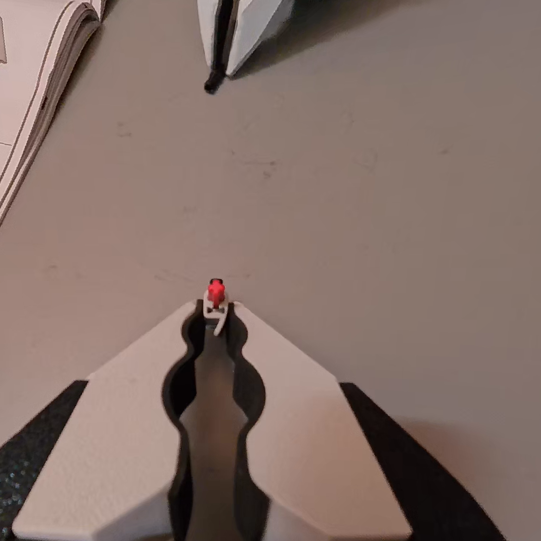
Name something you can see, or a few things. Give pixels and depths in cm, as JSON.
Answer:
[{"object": "red axle", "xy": [216, 290], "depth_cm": 13.3}, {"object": "grey table", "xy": [407, 207], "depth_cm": 19.0}]

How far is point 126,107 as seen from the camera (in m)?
0.21

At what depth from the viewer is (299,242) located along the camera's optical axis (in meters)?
0.18

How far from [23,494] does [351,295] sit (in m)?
0.14

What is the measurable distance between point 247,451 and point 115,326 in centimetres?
10.0

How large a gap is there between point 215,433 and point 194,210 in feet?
0.32

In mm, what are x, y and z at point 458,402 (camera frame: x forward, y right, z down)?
(150, 67, 50)

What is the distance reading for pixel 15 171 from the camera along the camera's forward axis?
0.593ft

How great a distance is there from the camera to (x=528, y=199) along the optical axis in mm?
196

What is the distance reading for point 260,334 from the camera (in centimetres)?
11.3

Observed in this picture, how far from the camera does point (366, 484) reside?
0.07 metres

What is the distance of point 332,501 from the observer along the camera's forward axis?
65 mm

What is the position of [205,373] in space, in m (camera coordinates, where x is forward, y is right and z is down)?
(0.147, -0.025, 0.040)

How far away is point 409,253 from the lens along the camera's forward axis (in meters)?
0.18

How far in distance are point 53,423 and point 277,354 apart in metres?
0.06
